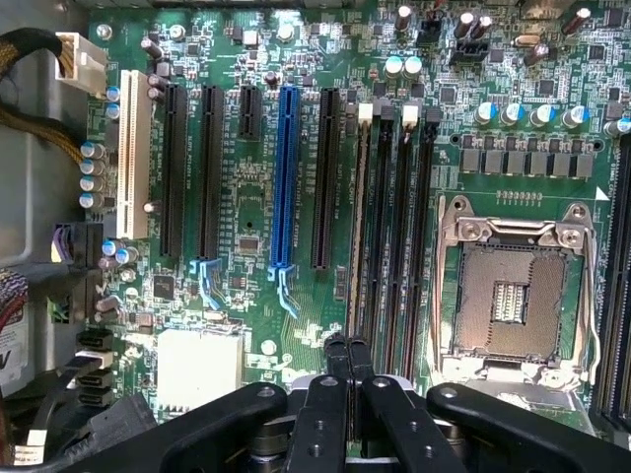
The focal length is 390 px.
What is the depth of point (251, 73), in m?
0.202
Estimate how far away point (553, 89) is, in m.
0.185
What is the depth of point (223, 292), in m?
0.212
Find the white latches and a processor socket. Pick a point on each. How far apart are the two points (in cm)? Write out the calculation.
White latches: at (409, 114), depth ≈ 17.5 cm
Processor socket: at (514, 296), depth ≈ 19.3 cm
Difference across the image ≈ 10.2 cm
Depth difference = 19.3 - 17.5 = 1.8 cm
Total distance = sqrt(difference across the image^2 + depth difference^2) = sqrt(10.2^2 + 1.8^2) = 10.4 cm
